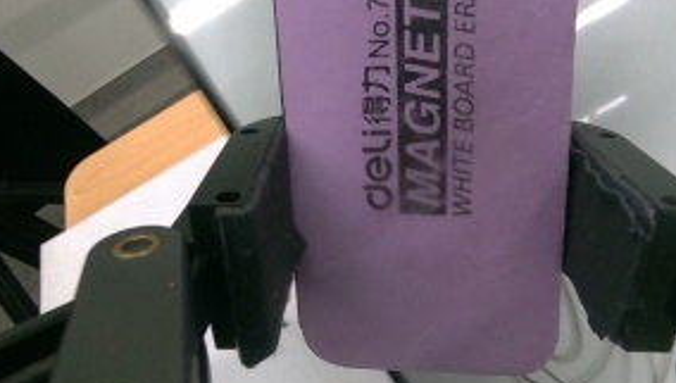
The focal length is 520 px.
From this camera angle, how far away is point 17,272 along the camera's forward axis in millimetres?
1331

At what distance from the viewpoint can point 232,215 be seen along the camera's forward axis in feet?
0.260

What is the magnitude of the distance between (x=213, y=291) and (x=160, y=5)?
6.7 centimetres

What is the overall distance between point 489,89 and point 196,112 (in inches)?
14.19

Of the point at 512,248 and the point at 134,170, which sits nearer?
the point at 512,248

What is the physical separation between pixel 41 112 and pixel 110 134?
346 mm

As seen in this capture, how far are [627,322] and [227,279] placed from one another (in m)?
0.064

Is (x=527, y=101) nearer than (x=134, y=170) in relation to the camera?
Yes

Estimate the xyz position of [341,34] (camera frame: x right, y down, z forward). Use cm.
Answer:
(0.1, -2.9, 9.6)

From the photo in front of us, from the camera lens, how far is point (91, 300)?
0.222ft

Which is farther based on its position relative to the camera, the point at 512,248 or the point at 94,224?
the point at 94,224

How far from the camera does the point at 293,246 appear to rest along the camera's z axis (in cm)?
10.5

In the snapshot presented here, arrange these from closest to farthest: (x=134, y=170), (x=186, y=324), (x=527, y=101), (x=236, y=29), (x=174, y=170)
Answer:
1. (x=186, y=324)
2. (x=527, y=101)
3. (x=236, y=29)
4. (x=174, y=170)
5. (x=134, y=170)

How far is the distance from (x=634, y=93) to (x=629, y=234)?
0.192 ft

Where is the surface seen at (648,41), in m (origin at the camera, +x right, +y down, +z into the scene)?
(0.074, -0.036, 0.116)

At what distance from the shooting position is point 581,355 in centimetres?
13.1

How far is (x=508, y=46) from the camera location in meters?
0.091

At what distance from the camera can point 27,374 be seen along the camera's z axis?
0.072m

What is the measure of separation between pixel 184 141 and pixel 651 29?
1.146 feet

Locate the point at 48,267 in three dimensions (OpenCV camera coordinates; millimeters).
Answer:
(-190, 51, 359)

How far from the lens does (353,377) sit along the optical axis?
0.234 metres

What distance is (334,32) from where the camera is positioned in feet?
0.317

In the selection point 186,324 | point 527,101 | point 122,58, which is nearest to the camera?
point 186,324
